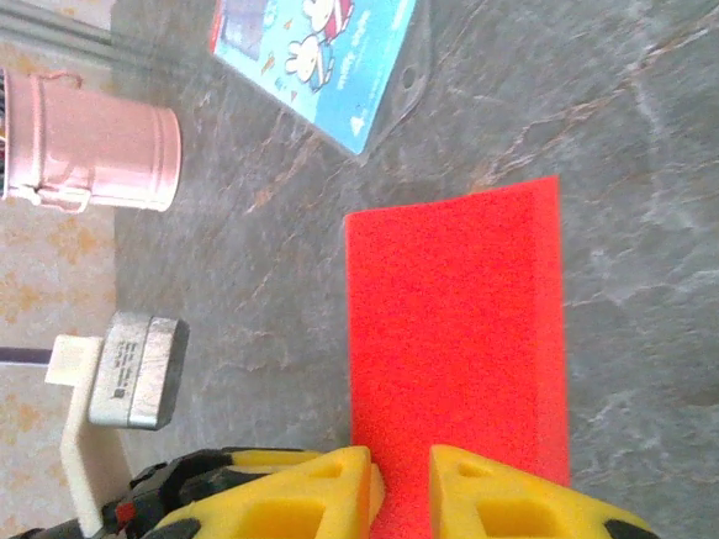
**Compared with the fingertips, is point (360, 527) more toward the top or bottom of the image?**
bottom

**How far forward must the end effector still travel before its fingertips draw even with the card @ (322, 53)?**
19.4 cm

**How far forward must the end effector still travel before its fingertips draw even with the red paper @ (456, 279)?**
9.7 cm

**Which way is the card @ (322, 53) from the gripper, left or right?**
left

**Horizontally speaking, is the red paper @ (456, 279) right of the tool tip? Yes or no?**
yes

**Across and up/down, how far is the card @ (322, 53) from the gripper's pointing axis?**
left 3.8 cm; up 7.3 cm

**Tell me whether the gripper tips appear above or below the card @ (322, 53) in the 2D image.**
below

